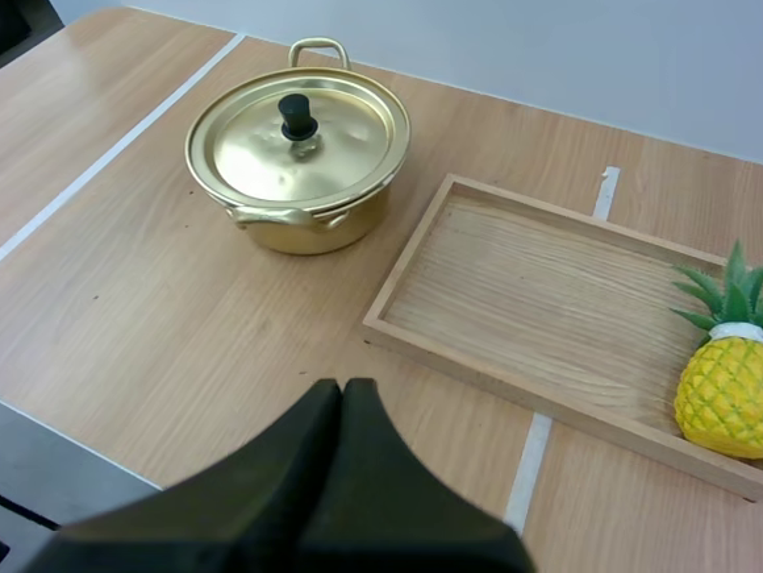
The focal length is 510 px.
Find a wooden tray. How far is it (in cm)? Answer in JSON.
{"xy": [537, 302], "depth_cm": 37.2}
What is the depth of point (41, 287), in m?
0.40
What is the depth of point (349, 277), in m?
0.40
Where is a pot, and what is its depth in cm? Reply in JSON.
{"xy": [300, 150], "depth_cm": 37.5}
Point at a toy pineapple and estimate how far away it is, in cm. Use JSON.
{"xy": [736, 398], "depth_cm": 27.0}
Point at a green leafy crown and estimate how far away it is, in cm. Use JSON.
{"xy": [742, 302], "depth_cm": 30.1}
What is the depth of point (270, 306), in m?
0.39
